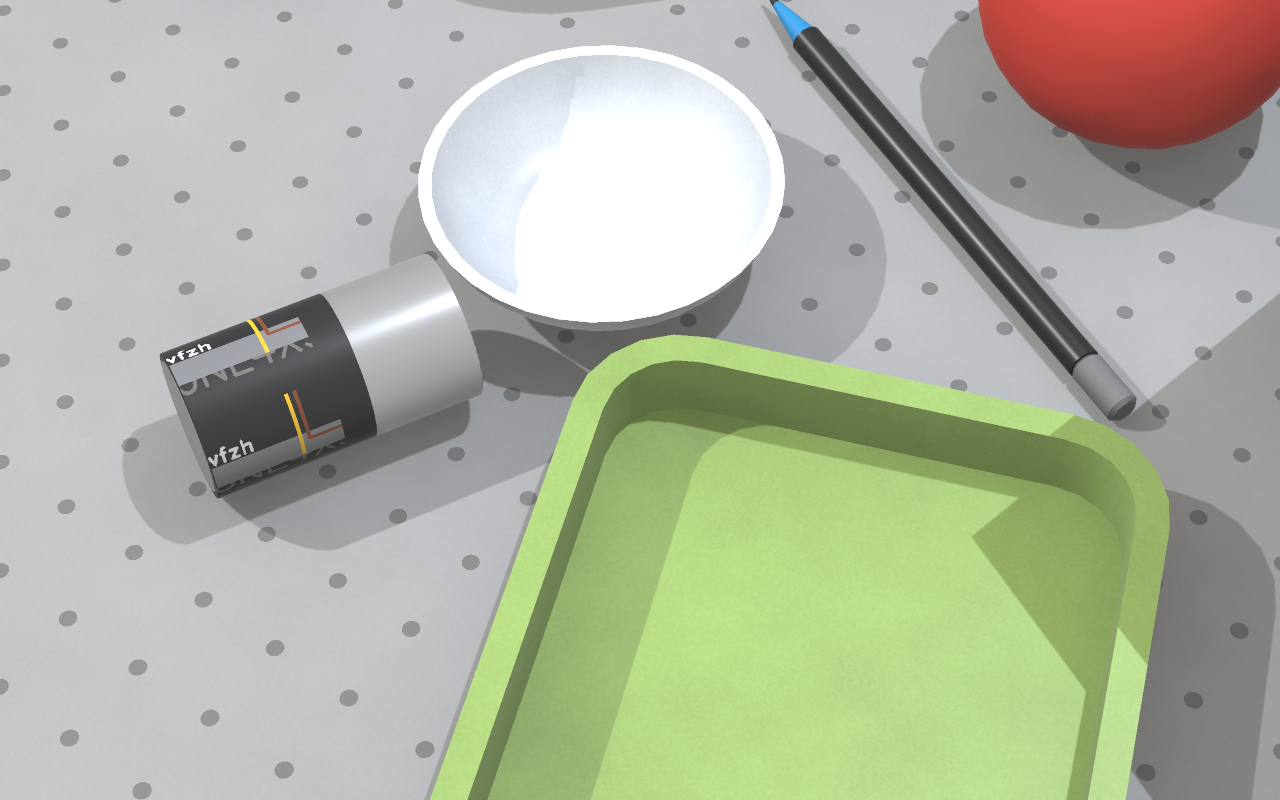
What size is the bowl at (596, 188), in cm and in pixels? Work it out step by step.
Actual size ≈ 8.2 cm
Opposite edges: (418, 188), (783, 188)
Size in the image = 783 − 418 = 365 px
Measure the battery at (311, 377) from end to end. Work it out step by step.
Actual size ≈ 6.3 cm
Opposite edges: (183, 428), (465, 318)
Size in the image = √((465 − 183)² + (428 − 318)²) = 303 px
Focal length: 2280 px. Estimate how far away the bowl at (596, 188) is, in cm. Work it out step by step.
Depth = focal length × actual size / size in the image = 2280 × 8.2 / 365 = 51.2 cm
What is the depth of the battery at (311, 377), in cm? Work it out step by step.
Depth = focal length × actual size / size in the image = 2280 × 6.3 / 303 = 47.4 cm
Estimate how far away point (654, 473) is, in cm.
49.0
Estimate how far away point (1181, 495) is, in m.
0.49
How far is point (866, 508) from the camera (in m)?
0.48
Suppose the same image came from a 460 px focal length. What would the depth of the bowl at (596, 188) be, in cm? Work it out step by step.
Depth = focal length × actual size / size in the image = 460 × 8.2 / 365 = 10.3 cm
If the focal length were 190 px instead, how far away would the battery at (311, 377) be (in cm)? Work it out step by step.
Depth = focal length × actual size / size in the image = 190 × 6.3 / 303 = 4.0 cm
